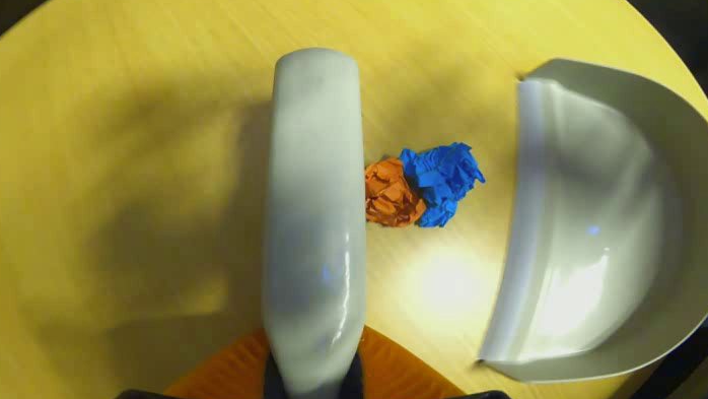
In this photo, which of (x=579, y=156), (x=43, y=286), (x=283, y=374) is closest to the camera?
(x=283, y=374)

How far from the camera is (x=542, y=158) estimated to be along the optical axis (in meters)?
0.195

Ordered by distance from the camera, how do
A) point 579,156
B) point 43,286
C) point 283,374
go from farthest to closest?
point 579,156 → point 43,286 → point 283,374

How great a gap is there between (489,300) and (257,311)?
0.134 meters

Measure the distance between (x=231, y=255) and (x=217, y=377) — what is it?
0.084 m

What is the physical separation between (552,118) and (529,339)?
175 mm

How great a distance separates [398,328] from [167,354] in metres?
0.135

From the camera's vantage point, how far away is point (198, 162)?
166mm

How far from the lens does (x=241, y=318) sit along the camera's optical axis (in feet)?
0.519

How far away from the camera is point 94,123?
0.522ft

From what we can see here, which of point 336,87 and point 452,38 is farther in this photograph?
point 452,38

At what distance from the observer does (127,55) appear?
0.168m

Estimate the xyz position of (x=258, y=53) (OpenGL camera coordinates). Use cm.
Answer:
(-5.9, 10.6, -18.1)

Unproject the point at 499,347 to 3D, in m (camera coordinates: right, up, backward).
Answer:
(0.096, -0.107, -0.173)

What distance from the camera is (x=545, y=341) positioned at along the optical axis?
0.178 meters

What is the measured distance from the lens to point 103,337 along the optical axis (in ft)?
0.464

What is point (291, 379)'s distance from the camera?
0.098 metres

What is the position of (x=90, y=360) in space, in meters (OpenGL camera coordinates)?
(-0.167, -0.129, -0.136)

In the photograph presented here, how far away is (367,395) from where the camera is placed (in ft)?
0.284

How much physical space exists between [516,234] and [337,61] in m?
0.153

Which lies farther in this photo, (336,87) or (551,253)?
(551,253)

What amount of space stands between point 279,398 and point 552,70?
28.7 centimetres

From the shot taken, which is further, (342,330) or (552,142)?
(552,142)
